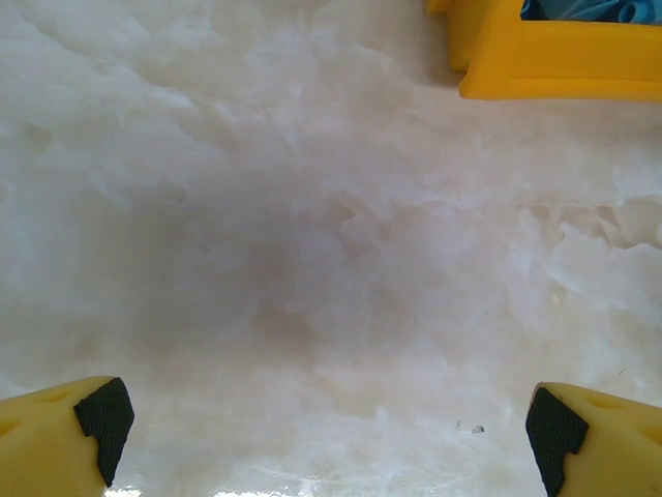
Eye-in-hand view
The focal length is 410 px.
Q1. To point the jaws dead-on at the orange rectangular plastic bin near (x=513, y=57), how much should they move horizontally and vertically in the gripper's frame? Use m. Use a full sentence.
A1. Aligning the claw with the orange rectangular plastic bin near (x=513, y=57) in gripper coordinates takes 0.070 m to the right and 0.071 m up.

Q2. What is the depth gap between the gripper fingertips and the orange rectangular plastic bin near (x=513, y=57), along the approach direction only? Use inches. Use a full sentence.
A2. The fingertips would draw even with the orange rectangular plastic bin near (x=513, y=57) after a forward move of 3.9 in.

